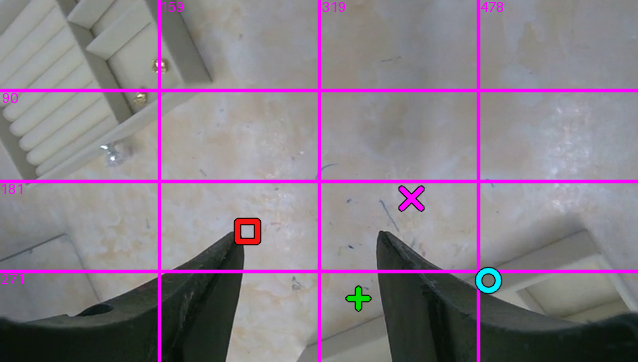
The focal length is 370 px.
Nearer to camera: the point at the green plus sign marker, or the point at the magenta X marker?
the point at the magenta X marker
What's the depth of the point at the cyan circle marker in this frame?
0.223 meters
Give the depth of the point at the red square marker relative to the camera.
0.298 meters
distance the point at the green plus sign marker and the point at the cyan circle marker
0.096 meters
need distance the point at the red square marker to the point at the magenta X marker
0.136 meters
